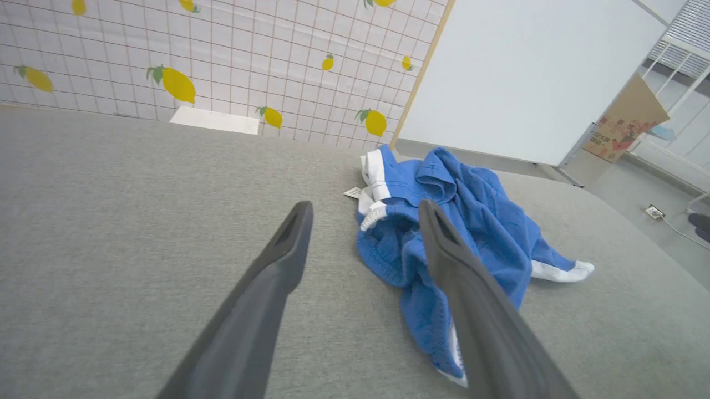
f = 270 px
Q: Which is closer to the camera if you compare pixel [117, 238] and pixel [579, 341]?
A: Pretty sure it's pixel [117, 238].
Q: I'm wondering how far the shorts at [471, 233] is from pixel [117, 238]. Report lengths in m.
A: The distance is about 0.302 m.
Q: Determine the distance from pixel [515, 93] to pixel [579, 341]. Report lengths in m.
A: Looks like 1.208 m.
